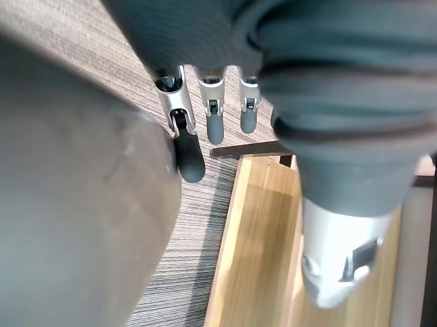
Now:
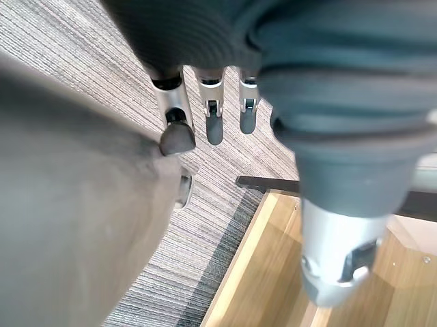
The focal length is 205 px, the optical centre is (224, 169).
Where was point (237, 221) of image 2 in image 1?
[221, 190]
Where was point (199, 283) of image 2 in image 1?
[201, 250]
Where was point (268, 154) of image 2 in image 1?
[233, 121]
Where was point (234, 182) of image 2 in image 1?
[209, 156]
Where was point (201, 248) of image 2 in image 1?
[195, 222]
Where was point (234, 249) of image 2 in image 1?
[224, 214]
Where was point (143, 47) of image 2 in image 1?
on the gripper
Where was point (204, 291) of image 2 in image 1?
[208, 256]
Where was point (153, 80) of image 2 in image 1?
on the gripper
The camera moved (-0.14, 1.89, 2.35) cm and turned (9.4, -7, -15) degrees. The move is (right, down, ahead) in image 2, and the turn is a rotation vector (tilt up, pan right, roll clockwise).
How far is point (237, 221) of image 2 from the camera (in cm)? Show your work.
Same point in image 1: (221, 190)
Lens distortion: small
Without the rotation = (221, 190) rotated by (-9.4, 7, 15) degrees = (236, 226)
Parallax in y = 226 - 221 = 5 px, too small to triangulate
Depth ≈ 51.9 cm
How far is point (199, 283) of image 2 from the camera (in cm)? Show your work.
Same point in image 1: (201, 250)
Lens distortion: small
Without the rotation = (201, 250) rotated by (-9.4, 7, 15) degrees = (199, 284)
Parallax in y = 284 - 283 = 1 px, too small to triangulate
Depth ≈ 47.0 cm
